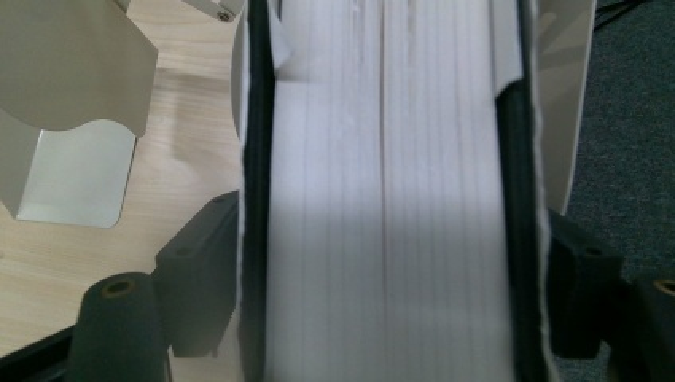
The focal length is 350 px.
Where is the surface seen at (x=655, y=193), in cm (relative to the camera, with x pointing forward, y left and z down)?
(88.1, -81.6, 0.8)

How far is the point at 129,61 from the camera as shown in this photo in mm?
240

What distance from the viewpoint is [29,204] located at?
0.274 meters

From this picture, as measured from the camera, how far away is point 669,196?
876mm

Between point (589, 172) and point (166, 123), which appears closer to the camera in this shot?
point (166, 123)

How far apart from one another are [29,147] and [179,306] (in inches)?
12.13

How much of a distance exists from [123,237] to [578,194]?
1013 mm

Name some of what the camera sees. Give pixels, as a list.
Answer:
- white book (382, 198)

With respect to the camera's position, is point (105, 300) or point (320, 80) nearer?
point (105, 300)

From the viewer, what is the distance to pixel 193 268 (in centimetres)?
6.8

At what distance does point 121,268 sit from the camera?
0.261 metres

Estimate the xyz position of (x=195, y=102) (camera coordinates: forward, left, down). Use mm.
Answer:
(284, 117, -72)

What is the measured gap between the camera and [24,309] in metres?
0.259

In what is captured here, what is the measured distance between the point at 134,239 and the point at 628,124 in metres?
1.162

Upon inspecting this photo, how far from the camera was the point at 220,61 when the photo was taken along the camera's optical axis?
290mm

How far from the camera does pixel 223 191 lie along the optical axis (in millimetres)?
268

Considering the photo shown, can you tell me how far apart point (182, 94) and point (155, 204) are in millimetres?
93

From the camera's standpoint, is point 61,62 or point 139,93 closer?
point 61,62
